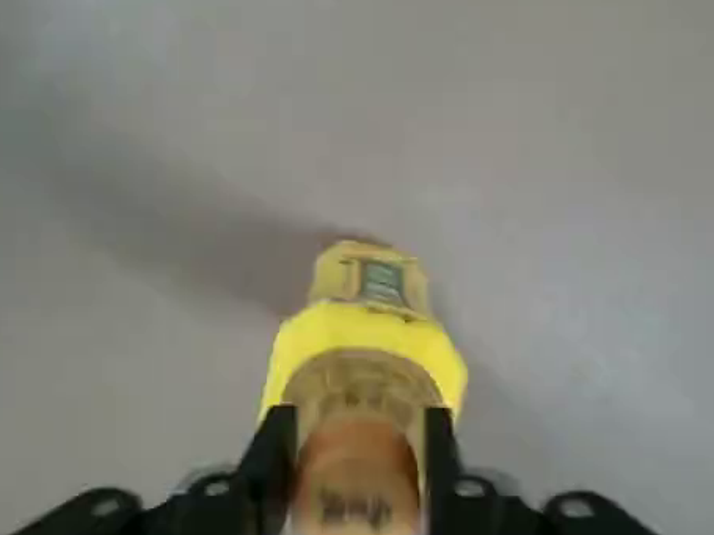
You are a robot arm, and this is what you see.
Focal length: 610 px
How much larger is the depth of the yellow drink near (360,360) than that of the surface at (444,502)? Round it.
2 inches.
Need depth of the surface at (603,488) from the camera. Round it.
15 inches.
Give me the depth of the surface at (218,416). Round it.
14 inches.
Where along the depth axis is the surface at (207,473), counting from the camera? Round it.
15 inches.
